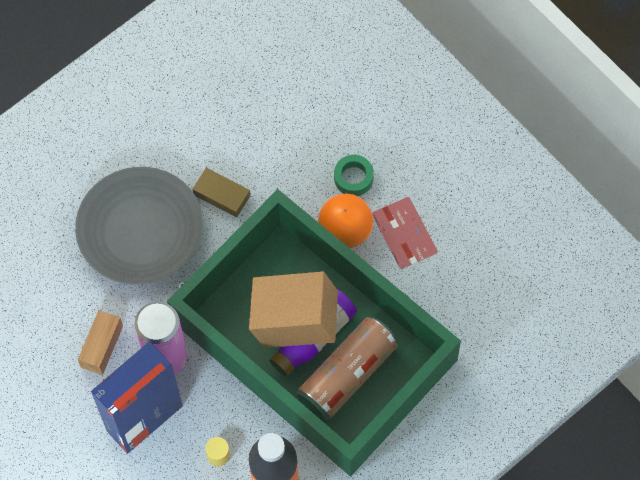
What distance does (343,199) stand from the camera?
2.47 meters

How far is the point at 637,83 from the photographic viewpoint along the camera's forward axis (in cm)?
340.0

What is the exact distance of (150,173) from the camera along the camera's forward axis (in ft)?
8.30

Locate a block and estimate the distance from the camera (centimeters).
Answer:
(100, 342), 243.2 centimeters

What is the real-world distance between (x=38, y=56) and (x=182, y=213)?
1.01 meters

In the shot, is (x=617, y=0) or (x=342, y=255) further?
(x=617, y=0)

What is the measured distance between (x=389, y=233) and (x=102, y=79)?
1.430 feet

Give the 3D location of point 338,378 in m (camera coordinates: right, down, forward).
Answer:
(0.022, 0.167, 2.387)

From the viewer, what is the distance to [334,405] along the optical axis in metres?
2.39

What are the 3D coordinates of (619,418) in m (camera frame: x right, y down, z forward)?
(0.482, 0.287, 3.176)

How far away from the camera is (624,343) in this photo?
8.061 ft

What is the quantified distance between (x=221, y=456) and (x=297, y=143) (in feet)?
1.44

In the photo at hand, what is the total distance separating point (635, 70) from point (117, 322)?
1.31m

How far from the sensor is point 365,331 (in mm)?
2410

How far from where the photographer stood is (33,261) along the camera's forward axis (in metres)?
2.51

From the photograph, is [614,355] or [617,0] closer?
[614,355]

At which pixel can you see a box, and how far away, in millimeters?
[293, 309], 2364 millimeters

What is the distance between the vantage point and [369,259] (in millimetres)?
2504

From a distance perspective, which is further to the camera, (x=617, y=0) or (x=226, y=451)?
(x=617, y=0)
